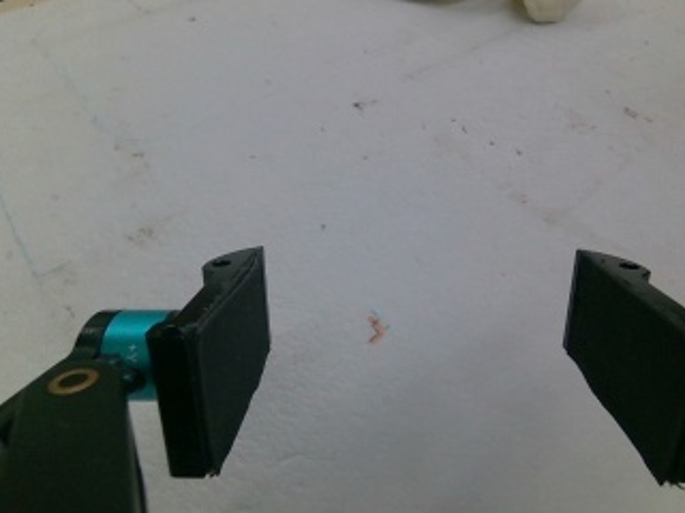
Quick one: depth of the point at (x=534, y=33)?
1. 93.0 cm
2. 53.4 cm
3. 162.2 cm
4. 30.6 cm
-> 4
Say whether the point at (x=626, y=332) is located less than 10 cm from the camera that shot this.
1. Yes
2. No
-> 1
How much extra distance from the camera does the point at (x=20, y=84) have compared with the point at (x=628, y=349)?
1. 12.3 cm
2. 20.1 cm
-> 2
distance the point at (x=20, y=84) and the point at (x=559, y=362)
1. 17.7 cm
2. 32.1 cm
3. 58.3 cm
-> 2
